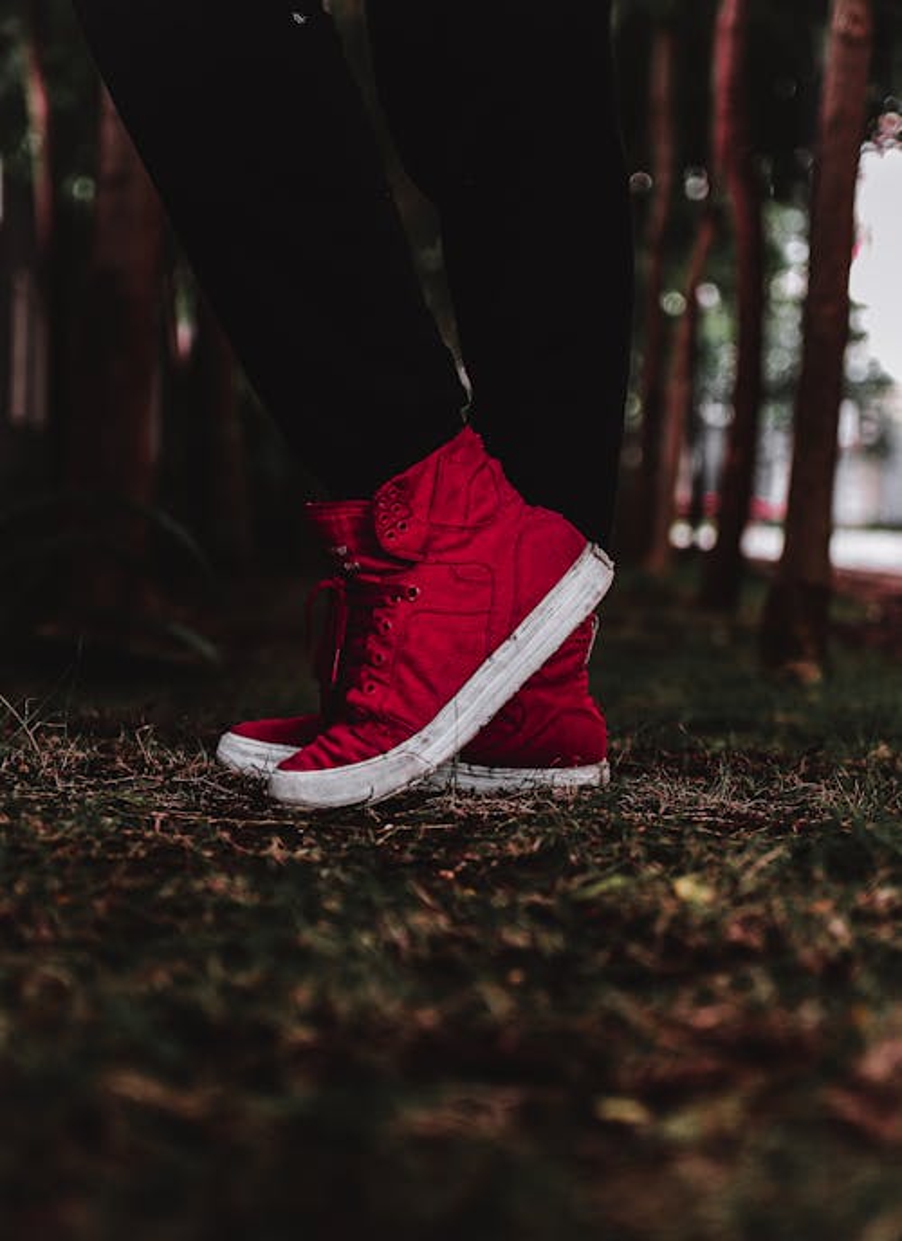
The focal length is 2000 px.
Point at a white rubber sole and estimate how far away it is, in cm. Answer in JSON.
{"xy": [441, 780], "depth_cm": 139.7}
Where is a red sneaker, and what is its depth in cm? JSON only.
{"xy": [498, 751], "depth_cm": 139.7}
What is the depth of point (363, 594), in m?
1.38
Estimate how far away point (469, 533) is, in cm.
137.2
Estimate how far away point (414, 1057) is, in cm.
96.1
